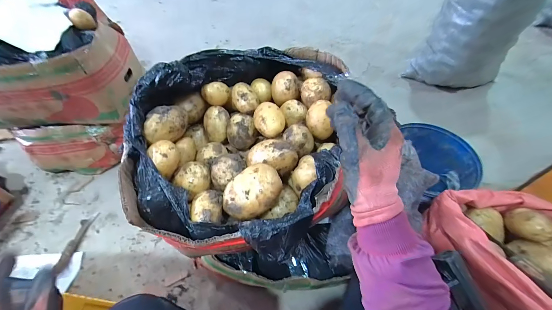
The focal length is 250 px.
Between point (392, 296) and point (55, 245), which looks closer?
point (392, 296)

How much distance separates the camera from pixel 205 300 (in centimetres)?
72.6

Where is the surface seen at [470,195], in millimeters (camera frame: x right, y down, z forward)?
(370, 77, 472)

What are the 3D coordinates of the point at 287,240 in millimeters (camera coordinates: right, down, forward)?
(16, 120, 343)

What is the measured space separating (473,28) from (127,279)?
1483 mm

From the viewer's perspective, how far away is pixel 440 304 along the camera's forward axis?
0.842ft

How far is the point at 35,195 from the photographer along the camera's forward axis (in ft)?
3.175

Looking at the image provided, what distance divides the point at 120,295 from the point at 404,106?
125.9 cm

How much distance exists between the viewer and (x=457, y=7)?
94.9cm

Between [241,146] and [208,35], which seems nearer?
[241,146]

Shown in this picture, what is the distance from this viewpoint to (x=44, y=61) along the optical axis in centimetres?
63.5

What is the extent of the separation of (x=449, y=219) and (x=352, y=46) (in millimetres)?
1213

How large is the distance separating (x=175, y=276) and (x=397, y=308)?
0.711m

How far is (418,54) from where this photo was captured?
119.4cm

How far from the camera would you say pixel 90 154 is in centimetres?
93.7

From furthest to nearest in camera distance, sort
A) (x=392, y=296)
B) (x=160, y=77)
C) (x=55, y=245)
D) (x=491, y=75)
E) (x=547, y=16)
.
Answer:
(x=547, y=16) → (x=491, y=75) → (x=55, y=245) → (x=160, y=77) → (x=392, y=296)

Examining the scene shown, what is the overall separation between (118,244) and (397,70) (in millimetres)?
1464

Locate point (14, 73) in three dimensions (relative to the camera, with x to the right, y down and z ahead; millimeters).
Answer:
(-682, -213, 630)

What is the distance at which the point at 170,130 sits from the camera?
44.6 cm

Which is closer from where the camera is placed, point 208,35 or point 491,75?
point 491,75

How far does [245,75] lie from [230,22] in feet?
5.174

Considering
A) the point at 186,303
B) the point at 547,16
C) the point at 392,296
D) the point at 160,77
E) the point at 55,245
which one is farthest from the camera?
the point at 547,16

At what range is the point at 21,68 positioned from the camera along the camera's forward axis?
0.629 meters
